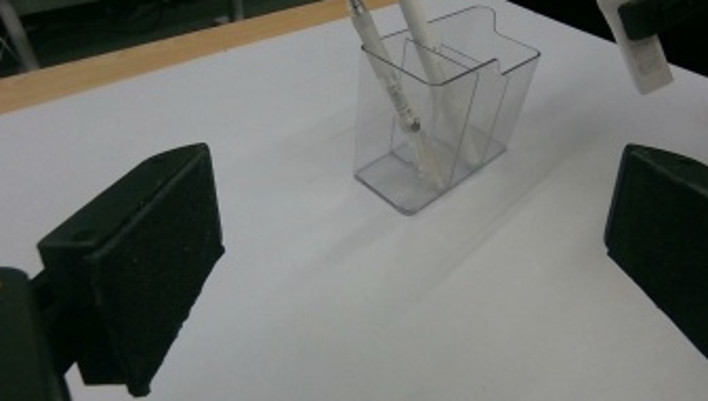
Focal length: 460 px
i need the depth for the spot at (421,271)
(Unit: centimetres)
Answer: around 27.9 centimetres
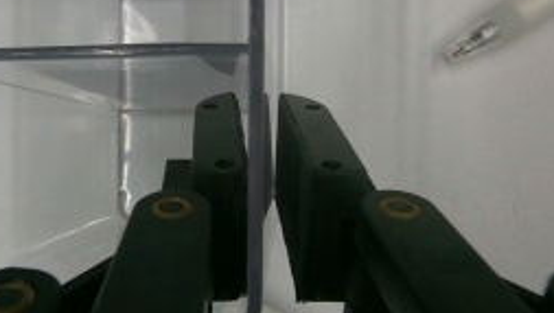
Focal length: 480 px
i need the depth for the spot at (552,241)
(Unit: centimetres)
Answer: around 16.3 centimetres
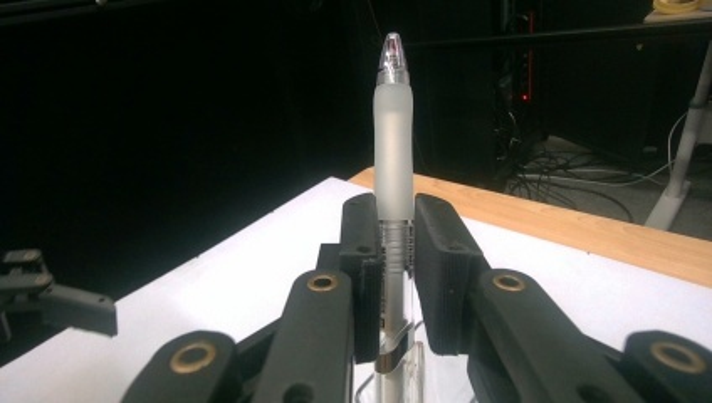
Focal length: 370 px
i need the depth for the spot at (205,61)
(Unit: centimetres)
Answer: around 93.6 centimetres
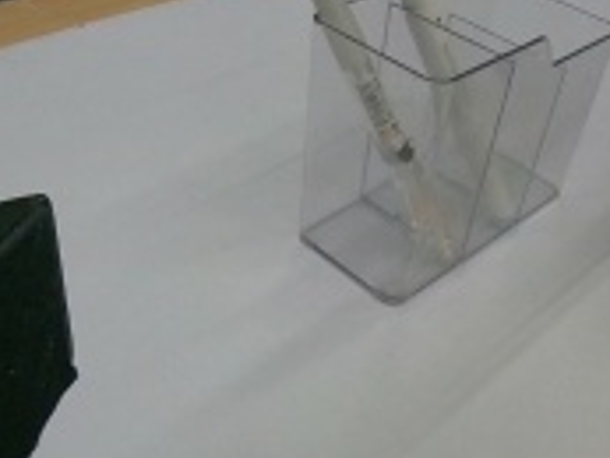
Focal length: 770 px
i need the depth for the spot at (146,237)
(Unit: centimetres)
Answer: around 33.1 centimetres
